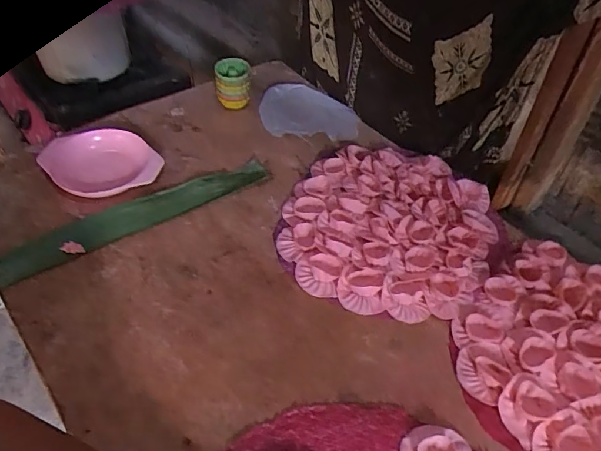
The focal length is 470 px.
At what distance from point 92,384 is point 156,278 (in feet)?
0.504

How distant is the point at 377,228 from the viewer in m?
0.692

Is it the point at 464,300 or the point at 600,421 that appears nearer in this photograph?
the point at 600,421

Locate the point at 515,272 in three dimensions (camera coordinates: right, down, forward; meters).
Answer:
(0.299, 0.066, 0.658)

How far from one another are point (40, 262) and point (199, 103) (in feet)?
1.347

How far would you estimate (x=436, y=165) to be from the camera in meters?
0.800

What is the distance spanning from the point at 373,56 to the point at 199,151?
0.358m

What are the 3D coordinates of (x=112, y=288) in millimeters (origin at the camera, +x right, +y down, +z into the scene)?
(-249, 83, 626)

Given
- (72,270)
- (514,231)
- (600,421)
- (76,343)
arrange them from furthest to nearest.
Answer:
(514,231) > (72,270) > (76,343) > (600,421)

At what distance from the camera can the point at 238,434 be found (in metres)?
0.513

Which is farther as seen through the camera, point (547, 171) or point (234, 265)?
point (547, 171)

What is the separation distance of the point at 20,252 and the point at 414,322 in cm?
54.6

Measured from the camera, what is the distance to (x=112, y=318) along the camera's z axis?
0.597m

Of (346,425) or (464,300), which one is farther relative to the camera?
(464,300)

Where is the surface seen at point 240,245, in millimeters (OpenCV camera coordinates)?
(-86, 28, 679)

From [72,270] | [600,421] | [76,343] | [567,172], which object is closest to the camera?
[600,421]

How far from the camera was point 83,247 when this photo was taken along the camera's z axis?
0.652m

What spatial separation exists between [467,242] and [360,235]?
0.155 meters

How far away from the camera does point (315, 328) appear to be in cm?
60.1

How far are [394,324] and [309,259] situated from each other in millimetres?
143

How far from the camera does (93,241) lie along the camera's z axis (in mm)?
673

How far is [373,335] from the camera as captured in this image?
596 mm

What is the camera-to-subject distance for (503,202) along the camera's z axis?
84.2 centimetres
